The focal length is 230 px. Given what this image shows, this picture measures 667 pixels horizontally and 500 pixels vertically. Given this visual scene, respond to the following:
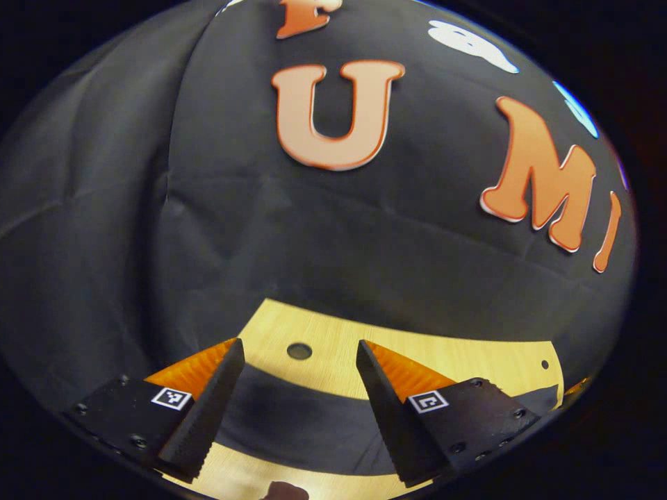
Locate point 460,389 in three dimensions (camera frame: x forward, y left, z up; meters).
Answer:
(0.070, -0.062, -0.071)

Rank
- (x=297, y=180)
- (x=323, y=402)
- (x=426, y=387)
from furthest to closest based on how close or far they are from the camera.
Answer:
(x=297, y=180) → (x=323, y=402) → (x=426, y=387)

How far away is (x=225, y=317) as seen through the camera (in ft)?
2.00

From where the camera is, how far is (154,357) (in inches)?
19.88

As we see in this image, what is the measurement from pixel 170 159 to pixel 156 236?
24.6cm

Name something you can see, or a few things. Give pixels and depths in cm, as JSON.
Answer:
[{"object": "counter", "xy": [415, 353], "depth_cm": 47.9}]

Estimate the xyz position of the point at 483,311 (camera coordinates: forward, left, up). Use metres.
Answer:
(0.452, -0.387, -0.169)

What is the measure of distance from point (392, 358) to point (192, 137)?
59.1cm

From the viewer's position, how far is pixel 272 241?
0.51 metres

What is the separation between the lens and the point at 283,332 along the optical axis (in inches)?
18.21

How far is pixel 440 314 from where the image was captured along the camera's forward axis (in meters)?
0.49

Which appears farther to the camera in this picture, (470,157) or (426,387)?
(470,157)

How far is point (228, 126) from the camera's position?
1.252 feet

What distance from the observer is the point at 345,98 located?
32.8 cm

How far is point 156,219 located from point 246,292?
0.35 metres

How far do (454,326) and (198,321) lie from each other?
787mm

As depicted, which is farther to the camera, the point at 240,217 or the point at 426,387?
the point at 240,217

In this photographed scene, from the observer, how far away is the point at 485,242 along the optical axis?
39.2 cm
